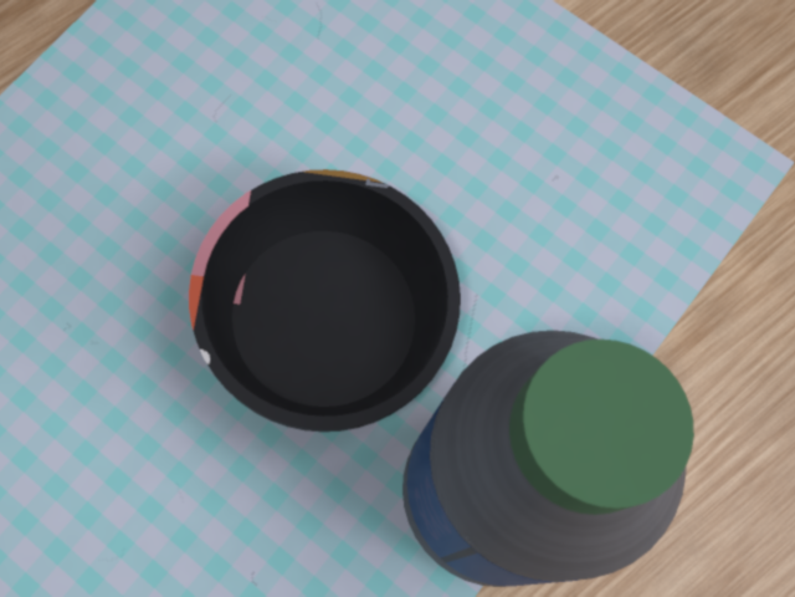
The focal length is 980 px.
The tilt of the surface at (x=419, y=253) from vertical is 17°.
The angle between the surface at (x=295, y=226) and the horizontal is 58°.
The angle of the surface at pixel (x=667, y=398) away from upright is 90°.
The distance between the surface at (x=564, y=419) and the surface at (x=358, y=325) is 124mm.
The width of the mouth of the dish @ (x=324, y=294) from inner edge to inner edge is 68mm.
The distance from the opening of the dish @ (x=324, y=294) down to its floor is 22mm.
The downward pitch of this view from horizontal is 72°.
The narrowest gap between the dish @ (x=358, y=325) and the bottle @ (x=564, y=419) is 7mm.
